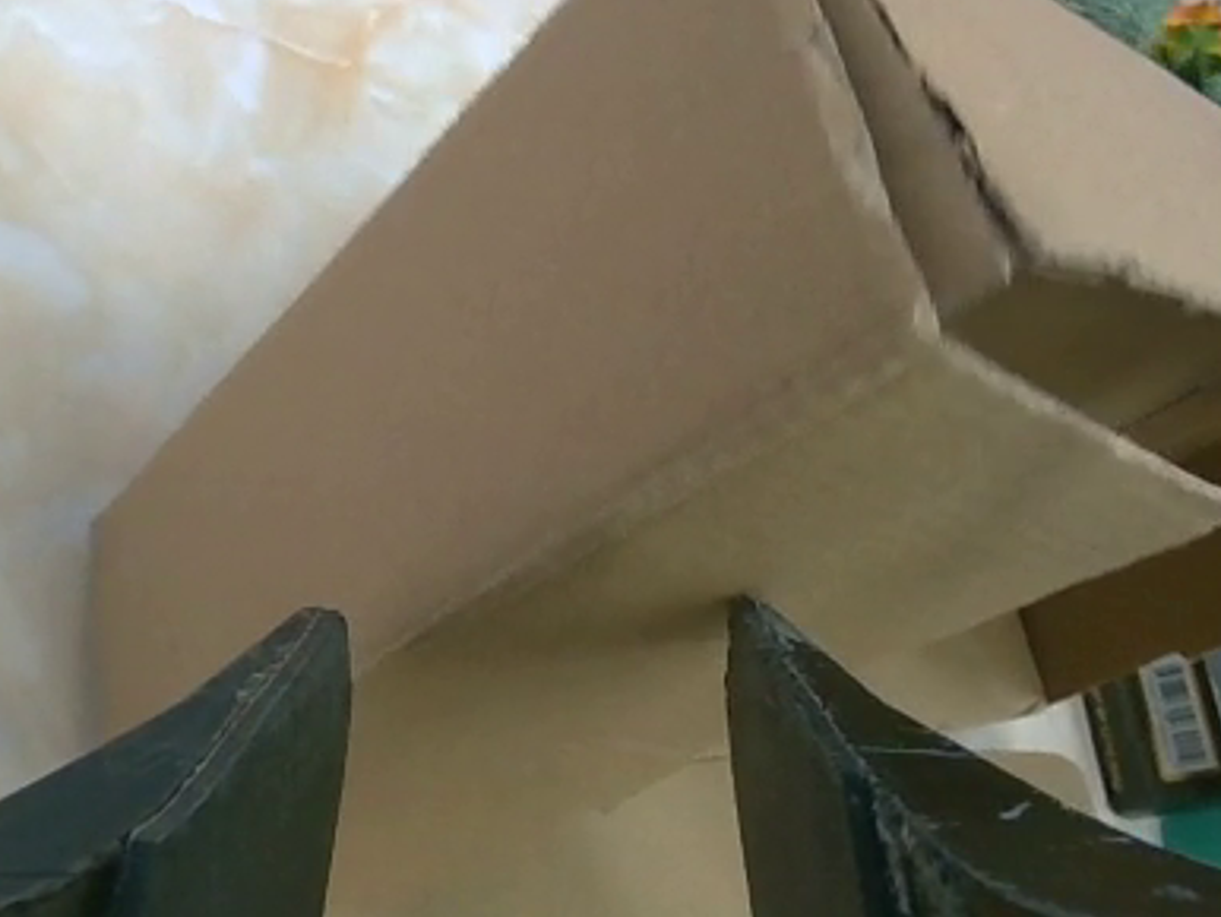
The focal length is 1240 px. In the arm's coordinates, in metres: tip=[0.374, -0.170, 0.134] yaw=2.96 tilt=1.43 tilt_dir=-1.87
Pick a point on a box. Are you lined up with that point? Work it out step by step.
Box: pixel (830, 286)
Spot straight below the gripper: (533, 635)
Error right in the image ≈ -0.012 m (as if seen from straight overhead; perspective puts the point's pixel right of the landing spot)
Error up in the image ≈ 0.010 m
Image right, in the arm's axes = (cos(yaw), sin(yaw)) = (cos(2.96), sin(2.96)) = (-0.984, 0.181)
Image up, in the arm's axes = (-sin(yaw), cos(yaw)) = (-0.181, -0.984)
Move = error right × image right + error up × image up = -0.012 × (-0.984, 0.181) + 0.010 × (-0.181, -0.984) = (0.010, -0.012) m
New position = tip + move = (0.374, -0.170) + (0.010, -0.012) = (0.384, -0.182) m
Length of the move = √(0.010² + (-0.012)²) = 0.016 m
Lined up (within 0.02 m)? 0.016 < 0.02, so yes
